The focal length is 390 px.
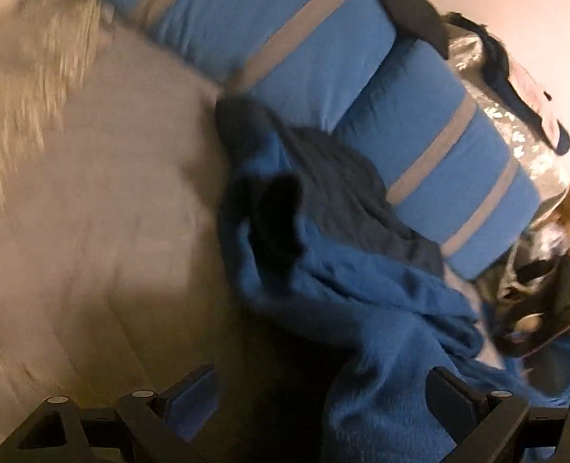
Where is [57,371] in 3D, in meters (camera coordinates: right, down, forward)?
(-0.130, 0.073, 0.181)

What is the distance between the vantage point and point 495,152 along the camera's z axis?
2.500ft

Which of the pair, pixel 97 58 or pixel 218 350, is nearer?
pixel 218 350

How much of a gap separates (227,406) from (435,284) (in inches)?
15.47

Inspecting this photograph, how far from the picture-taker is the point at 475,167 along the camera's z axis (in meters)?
0.756

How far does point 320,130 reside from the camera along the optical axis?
64.6cm

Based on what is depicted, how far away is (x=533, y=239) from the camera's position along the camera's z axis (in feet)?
2.959

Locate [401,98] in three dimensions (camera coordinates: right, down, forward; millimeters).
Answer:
(206, -250, 660)

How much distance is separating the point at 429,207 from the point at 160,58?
0.589m

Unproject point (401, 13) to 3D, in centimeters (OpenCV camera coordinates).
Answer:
(20.1, -41.5, 61.8)

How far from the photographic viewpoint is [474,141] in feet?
2.400

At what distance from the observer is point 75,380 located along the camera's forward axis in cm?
18.6

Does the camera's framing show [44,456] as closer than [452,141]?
Yes

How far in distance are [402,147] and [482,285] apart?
1.557 ft

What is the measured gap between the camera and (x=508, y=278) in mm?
872

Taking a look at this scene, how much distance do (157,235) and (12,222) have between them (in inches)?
4.67

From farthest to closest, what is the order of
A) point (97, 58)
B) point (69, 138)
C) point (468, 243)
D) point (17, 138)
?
point (468, 243), point (97, 58), point (69, 138), point (17, 138)

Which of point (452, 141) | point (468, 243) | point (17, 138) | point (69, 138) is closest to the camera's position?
point (17, 138)

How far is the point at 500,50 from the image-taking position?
0.734 m

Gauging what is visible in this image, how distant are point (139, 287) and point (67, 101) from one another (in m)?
0.202

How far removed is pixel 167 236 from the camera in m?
0.305

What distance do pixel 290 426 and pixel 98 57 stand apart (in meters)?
0.447

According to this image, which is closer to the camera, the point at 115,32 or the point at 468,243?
the point at 115,32
